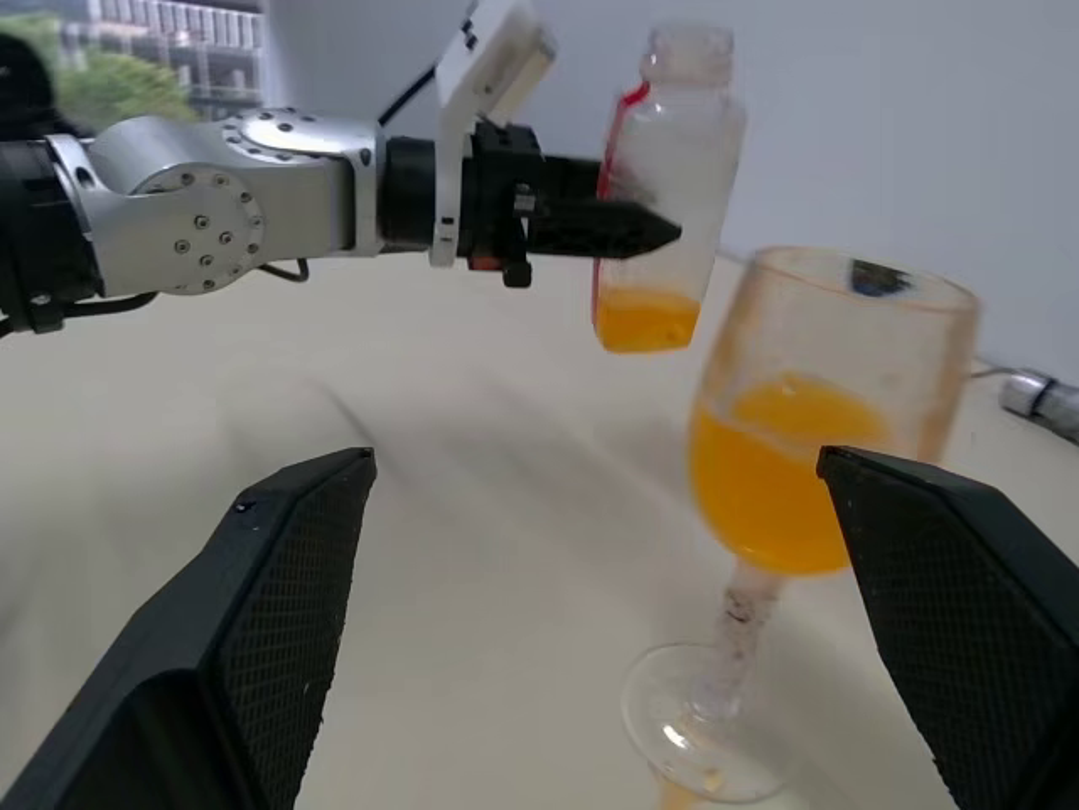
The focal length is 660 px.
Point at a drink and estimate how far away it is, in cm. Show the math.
Pixel: (759, 451)
Opposite edges: (745, 558), (809, 376)
Size in pixels = sqrt((809 - 745)^2 + (558 - 376)^2) = 193 px
Actual size: about 5.5 cm
Depth = focal length * actual size / size in pixels = 660 * 5.5 / 193 = 18.8 cm
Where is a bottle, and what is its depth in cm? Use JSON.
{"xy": [680, 125], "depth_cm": 27.2}
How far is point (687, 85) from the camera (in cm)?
26.6
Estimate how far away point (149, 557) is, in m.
0.284
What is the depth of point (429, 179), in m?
0.276
